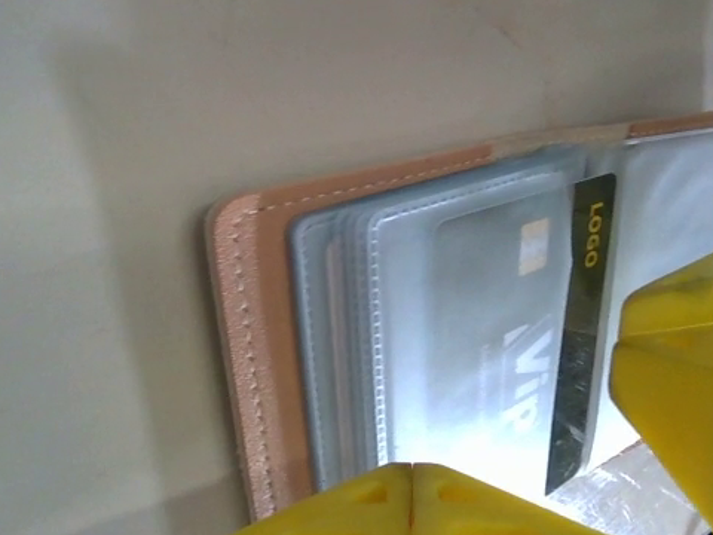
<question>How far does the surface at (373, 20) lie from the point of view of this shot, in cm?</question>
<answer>9.4 centimeters</answer>
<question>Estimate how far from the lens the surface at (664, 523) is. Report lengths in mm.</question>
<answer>252 millimeters</answer>
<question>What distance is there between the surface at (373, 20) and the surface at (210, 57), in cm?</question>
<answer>2.8 centimeters</answer>
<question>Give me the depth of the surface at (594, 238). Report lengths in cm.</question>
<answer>13.1 centimeters</answer>
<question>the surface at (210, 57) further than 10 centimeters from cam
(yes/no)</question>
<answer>no</answer>
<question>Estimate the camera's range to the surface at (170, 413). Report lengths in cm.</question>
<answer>9.6 centimeters</answer>
